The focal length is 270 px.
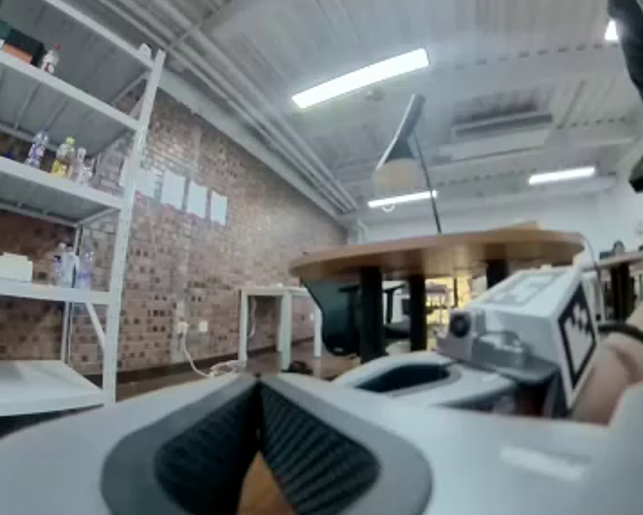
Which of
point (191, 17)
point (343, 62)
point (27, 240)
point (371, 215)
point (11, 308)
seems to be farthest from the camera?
point (371, 215)

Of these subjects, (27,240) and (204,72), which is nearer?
(27,240)

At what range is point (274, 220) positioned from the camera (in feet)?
10.31

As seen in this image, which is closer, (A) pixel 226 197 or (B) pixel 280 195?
(A) pixel 226 197

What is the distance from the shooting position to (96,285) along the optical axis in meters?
1.22

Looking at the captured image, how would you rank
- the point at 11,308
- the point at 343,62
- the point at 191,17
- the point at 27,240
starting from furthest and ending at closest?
1. the point at 343,62
2. the point at 191,17
3. the point at 27,240
4. the point at 11,308

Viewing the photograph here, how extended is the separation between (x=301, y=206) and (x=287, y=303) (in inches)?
76.51

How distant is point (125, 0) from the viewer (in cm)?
99.7

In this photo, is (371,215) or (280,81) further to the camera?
(371,215)

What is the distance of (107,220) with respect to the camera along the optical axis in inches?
50.58

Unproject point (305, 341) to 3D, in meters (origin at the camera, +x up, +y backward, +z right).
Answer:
(-1.073, -3.457, -0.179)

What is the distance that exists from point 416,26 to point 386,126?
1.50 metres

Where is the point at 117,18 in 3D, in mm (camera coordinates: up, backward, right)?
(1743, -1153, -1315)

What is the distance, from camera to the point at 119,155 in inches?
53.17

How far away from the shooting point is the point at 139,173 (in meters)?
1.51

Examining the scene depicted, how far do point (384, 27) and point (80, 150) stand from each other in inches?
97.16

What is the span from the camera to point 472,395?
13.5cm

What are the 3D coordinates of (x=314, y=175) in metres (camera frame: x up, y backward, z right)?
(1.206, -3.962, -0.076)

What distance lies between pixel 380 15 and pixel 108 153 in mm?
2350

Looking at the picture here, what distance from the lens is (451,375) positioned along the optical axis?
0.17 m

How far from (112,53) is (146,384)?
194.7 centimetres

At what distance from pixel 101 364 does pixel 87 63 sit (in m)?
1.74

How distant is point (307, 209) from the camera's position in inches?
158.22
